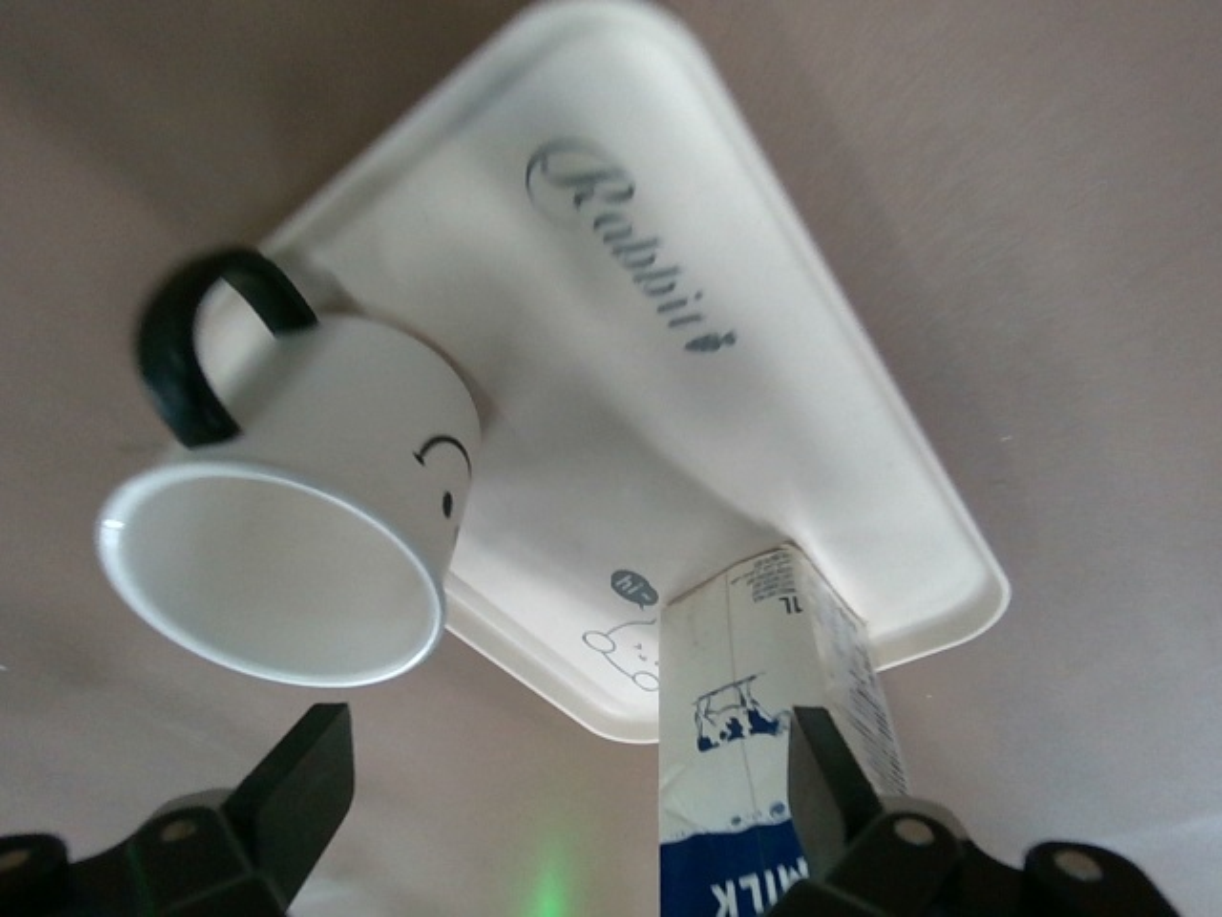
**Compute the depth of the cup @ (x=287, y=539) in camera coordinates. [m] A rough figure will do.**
About 0.26 m.

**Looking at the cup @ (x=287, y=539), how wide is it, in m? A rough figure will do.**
It's about 0.08 m across.

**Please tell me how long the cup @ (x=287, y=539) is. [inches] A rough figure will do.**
I make the cup @ (x=287, y=539) about 5 in.

